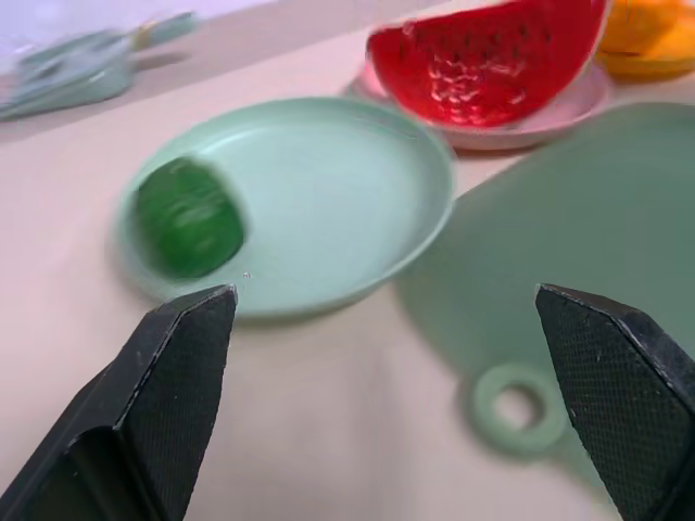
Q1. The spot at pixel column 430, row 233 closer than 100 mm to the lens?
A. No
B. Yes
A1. A.

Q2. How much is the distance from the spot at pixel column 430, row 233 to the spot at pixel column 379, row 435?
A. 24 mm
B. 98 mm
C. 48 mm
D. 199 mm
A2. B.

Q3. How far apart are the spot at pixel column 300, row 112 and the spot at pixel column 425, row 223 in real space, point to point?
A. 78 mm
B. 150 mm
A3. B.

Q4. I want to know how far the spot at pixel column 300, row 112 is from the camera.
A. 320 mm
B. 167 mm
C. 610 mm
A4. A.

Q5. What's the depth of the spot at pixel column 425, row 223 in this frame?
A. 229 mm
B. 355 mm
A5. A.

